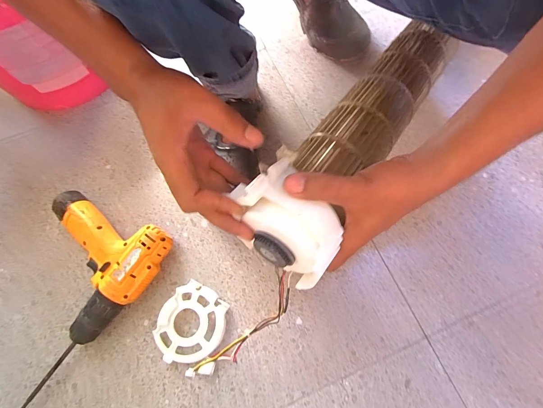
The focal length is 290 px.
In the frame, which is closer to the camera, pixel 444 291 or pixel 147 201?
pixel 444 291

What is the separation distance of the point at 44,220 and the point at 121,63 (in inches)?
14.22

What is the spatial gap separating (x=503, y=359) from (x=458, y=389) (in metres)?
0.074

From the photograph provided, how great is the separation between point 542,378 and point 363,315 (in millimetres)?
232

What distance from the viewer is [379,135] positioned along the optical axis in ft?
1.051

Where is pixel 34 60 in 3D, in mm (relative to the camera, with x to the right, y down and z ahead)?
(-374, -226, 454)

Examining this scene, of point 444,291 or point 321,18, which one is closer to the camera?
point 444,291

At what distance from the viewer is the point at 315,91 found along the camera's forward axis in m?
0.553

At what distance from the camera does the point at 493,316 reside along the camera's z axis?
15.85 inches

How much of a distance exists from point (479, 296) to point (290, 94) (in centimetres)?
45.3

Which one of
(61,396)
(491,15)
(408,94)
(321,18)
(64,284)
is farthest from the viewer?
(321,18)

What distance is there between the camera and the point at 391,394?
0.379 meters

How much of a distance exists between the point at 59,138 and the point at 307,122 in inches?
18.16

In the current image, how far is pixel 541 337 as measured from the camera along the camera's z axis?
38.9 centimetres

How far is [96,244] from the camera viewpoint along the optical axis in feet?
1.385

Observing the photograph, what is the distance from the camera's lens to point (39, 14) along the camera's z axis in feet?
0.865

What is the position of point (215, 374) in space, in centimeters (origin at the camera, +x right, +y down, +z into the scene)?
(-7.7, 23.5, 39.7)

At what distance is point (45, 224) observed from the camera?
47.7cm

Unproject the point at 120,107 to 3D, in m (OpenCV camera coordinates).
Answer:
(-0.289, -0.185, 0.549)

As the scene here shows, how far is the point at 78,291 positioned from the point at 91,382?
0.130 metres

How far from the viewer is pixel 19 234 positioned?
1.546ft

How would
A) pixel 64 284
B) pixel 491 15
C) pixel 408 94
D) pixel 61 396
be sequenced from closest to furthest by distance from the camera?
pixel 491 15 < pixel 408 94 < pixel 61 396 < pixel 64 284

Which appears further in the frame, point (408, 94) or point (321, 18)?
point (321, 18)
